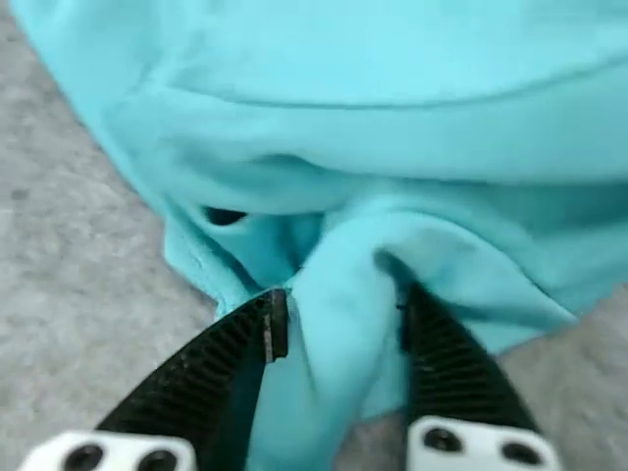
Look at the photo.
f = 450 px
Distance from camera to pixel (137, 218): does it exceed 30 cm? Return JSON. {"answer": false}
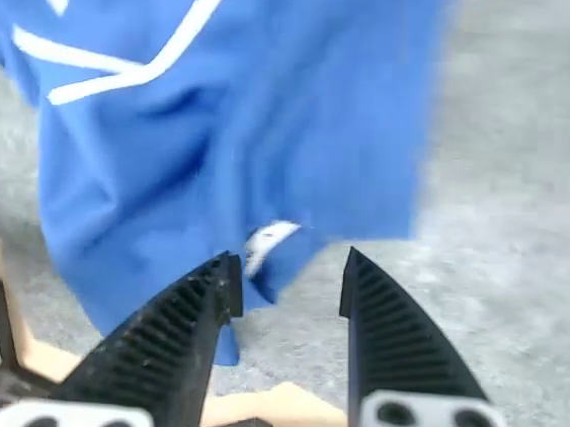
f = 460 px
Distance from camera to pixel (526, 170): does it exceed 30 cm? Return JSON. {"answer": false}
